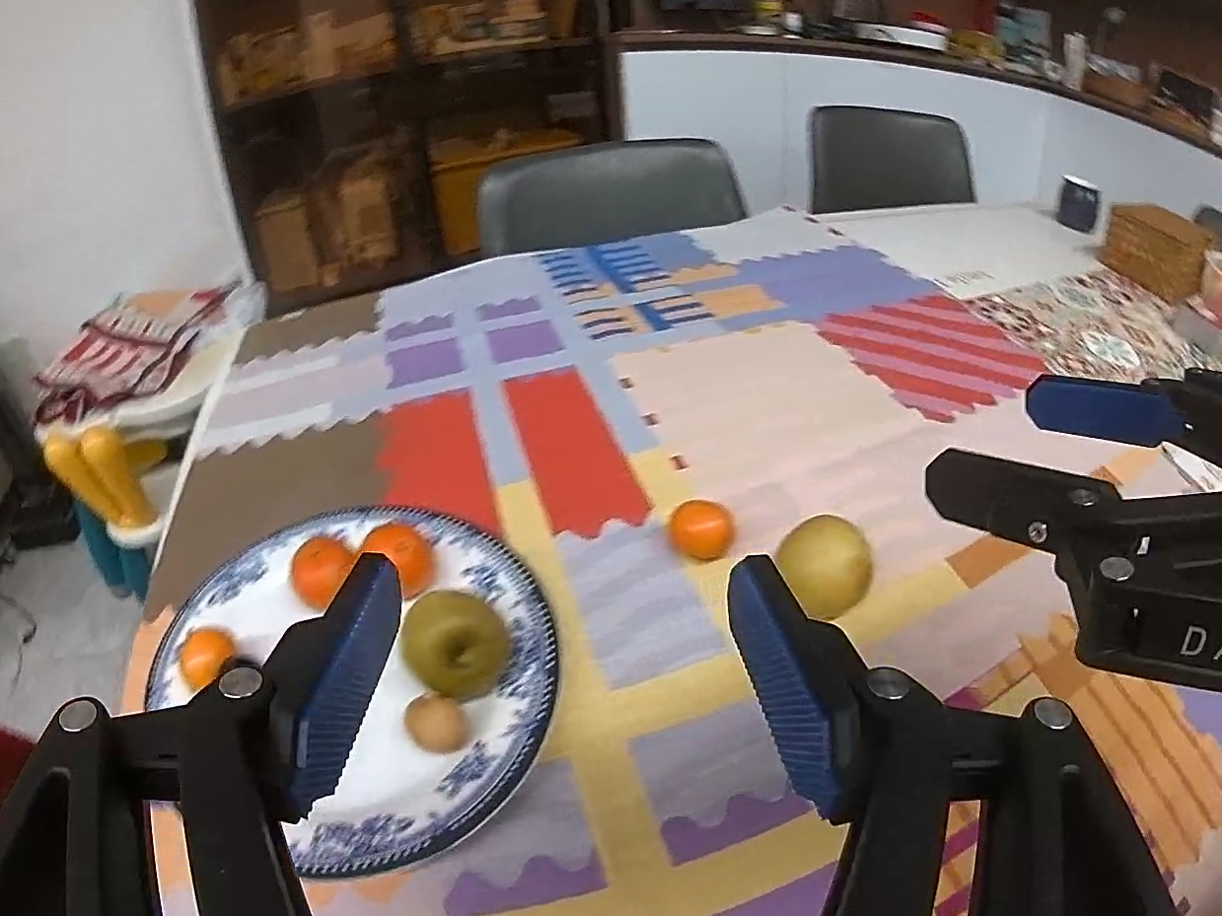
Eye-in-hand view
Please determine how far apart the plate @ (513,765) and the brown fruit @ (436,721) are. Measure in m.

I'd say 0.037 metres.

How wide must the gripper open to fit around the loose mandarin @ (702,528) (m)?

The loose mandarin @ (702,528): about 0.037 metres.

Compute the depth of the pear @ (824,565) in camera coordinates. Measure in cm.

24.8 centimetres from the camera.

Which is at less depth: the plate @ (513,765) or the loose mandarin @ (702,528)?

The plate is closer to the camera.

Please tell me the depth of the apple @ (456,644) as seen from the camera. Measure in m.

Depth: 0.235 metres.

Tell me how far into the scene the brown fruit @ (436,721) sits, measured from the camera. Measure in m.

Approximately 0.222 metres.

